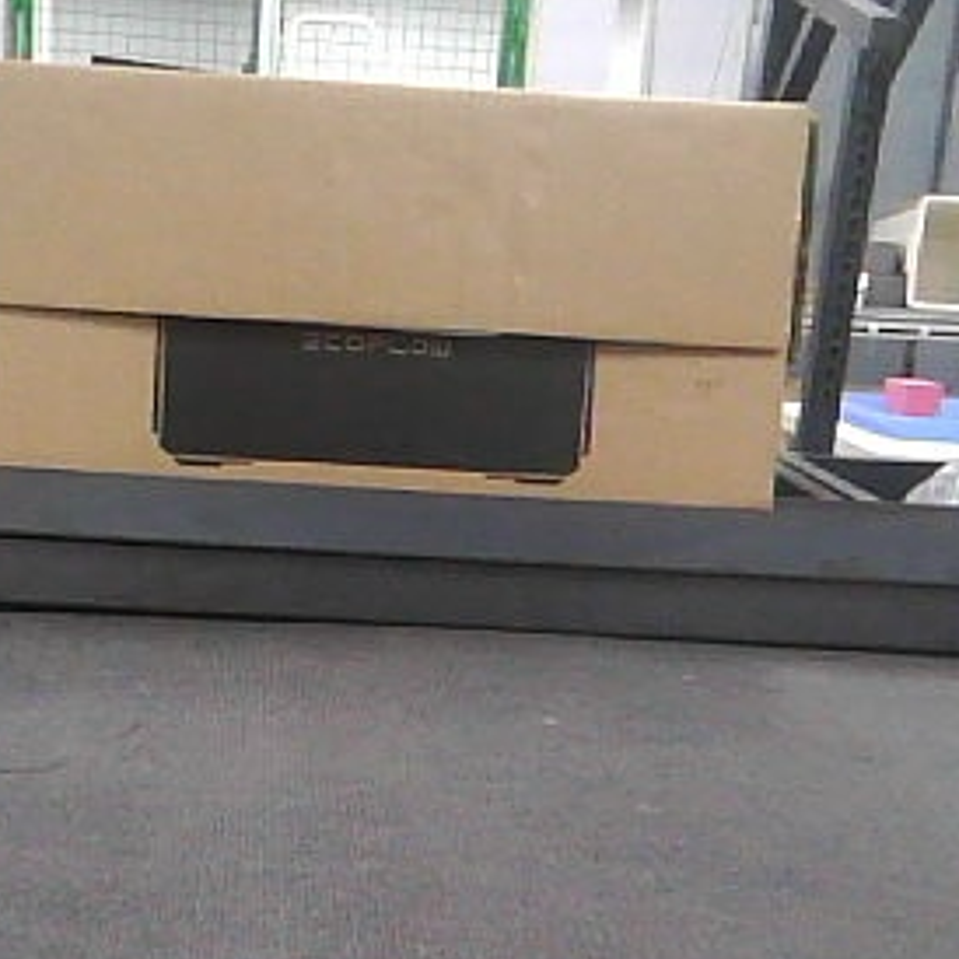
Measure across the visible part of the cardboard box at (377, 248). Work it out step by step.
True size ≈ 20.7 cm
Endpoints: (364, 483), (386, 88)
Size in pixels = √((386 − 364)² + (483 − 88)²) = 396 px
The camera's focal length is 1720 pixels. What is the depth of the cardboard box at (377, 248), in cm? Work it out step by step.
Depth = focal length × true size / size in pixels = 1720 × 20.7 / 396 = 89.9 cm
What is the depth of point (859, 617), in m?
0.942
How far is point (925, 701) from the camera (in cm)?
85.2
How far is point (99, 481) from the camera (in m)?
0.912
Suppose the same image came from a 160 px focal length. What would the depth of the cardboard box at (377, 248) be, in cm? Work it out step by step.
Depth = focal length × true size / size in pixels = 160 × 20.7 / 396 = 8.4 cm
